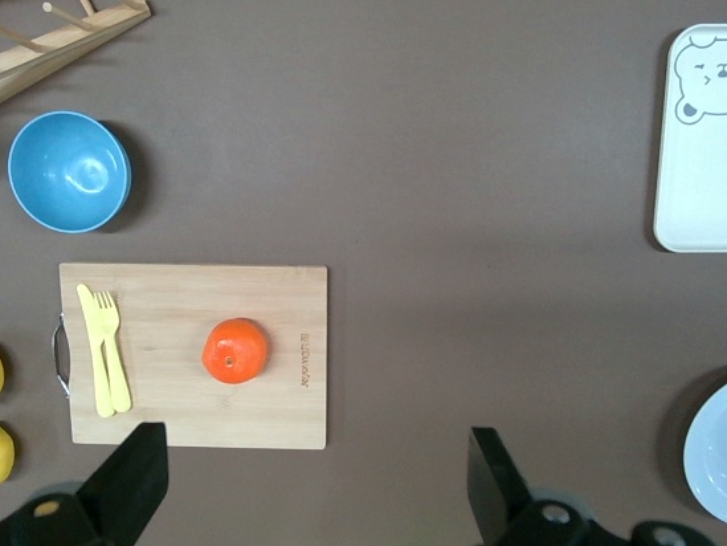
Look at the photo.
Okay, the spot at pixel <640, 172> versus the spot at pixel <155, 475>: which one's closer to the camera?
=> spot at pixel <155, 475>
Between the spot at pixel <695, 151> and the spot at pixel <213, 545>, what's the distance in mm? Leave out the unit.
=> 797
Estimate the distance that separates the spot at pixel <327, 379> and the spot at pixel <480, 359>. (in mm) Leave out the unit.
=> 196
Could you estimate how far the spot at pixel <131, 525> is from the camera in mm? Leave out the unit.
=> 127
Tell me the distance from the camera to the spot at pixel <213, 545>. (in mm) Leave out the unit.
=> 695
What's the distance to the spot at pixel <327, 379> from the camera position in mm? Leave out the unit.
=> 660
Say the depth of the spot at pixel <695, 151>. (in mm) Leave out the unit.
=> 620
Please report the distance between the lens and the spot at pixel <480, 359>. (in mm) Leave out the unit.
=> 661
